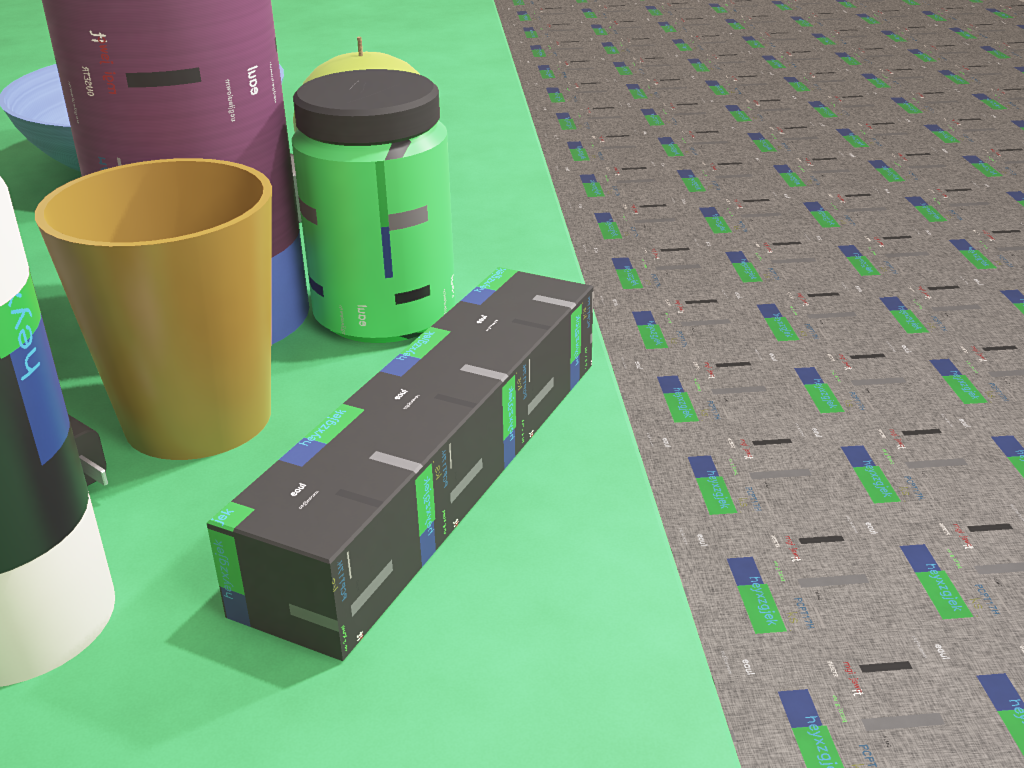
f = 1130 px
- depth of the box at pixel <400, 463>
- around 0.356 meters
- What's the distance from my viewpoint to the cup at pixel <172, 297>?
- around 0.384 meters
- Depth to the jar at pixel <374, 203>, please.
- around 0.462 meters
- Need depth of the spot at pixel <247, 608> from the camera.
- around 0.345 meters
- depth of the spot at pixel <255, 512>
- around 0.336 meters
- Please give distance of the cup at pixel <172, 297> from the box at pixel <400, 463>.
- around 0.101 meters
